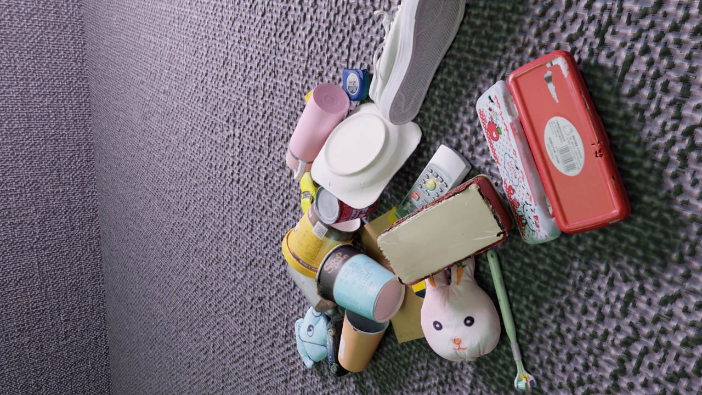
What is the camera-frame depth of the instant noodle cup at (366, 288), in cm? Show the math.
Edges: (322, 260), (397, 311)
True span across the view: about 15.0 cm
Span in pixels = sqrt((397 - 322)^2 + (311 - 260)^2) = 91 px
Focal length: about 500 px
Depth = focal length * true span / span in pixels = 500 * 15.0 / 91 = 82.4 cm
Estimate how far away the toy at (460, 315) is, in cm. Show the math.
Edges: (438, 272), (476, 358)
True span across the view: about 13.5 cm
Span in pixels = sqrt((476 - 438)^2 + (358 - 272)^2) = 94 px
Depth = focal length * true span / span in pixels = 500 * 13.5 / 94 = 71.8 cm
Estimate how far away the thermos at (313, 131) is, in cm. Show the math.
Edges: (337, 85), (294, 179)
True span across the view: about 18.3 cm
Span in pixels = sqrt((337 - 294)^2 + (179 - 85)^2) = 103 px
Depth = focal length * true span / span in pixels = 500 * 18.3 / 103 = 88.8 cm
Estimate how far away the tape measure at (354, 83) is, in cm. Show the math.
Edges: (356, 69), (356, 101)
True span across the view: about 5.3 cm
Span in pixels = 101 - 69 = 32 px
Depth = focal length * true span / span in pixels = 500 * 5.3 / 32 = 82.8 cm
